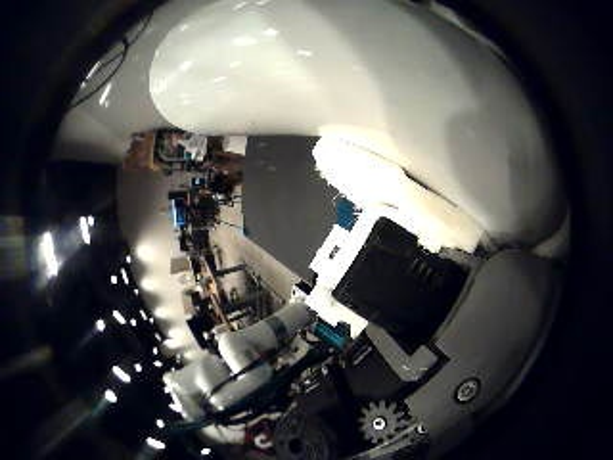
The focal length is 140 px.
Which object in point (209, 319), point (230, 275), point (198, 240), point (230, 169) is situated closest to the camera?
point (230, 169)

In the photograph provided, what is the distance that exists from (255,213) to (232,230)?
2.726 metres

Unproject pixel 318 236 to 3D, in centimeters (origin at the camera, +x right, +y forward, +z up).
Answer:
(3.6, 34.9, -2.2)

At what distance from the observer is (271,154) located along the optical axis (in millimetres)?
444

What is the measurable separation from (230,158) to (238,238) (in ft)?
6.203

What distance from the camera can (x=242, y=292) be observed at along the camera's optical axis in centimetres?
311.4

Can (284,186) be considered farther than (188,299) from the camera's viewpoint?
No

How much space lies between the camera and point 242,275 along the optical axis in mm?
2905

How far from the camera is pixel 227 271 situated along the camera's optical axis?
94.82 inches

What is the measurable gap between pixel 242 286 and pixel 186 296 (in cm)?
392.5

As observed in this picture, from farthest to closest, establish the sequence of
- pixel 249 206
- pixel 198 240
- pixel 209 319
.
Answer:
pixel 198 240 > pixel 209 319 > pixel 249 206

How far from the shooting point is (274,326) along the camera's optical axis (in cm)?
38.3

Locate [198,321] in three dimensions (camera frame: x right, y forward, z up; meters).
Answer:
(-1.451, 1.486, -1.283)

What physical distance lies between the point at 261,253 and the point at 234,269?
2.669 ft

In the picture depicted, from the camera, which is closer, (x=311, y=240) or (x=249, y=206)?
(x=311, y=240)

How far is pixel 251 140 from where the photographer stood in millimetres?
530

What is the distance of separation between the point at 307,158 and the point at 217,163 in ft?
3.732

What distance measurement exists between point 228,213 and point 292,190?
124.17 inches

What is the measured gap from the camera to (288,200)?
0.410m

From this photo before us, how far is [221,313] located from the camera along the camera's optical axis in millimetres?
1384

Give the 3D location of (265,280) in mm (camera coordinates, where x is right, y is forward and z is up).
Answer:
(-613, 2187, -842)

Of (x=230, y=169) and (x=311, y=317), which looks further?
(x=230, y=169)

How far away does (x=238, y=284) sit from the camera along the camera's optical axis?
3.210m
